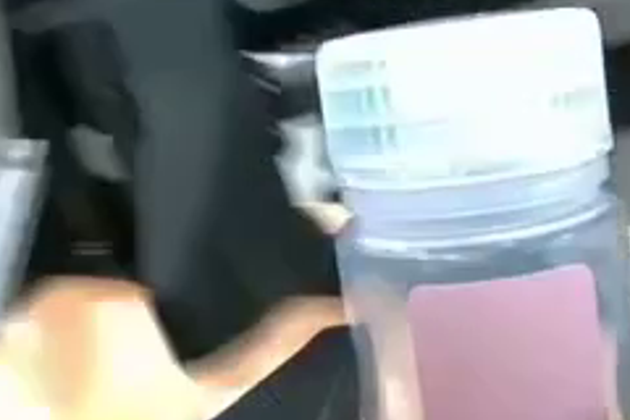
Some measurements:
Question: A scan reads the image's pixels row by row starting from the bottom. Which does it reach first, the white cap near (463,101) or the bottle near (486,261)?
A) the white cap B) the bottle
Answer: B

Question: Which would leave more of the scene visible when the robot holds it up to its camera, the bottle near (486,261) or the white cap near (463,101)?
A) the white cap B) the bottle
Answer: A

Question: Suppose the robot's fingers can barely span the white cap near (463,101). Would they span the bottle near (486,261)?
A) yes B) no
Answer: B

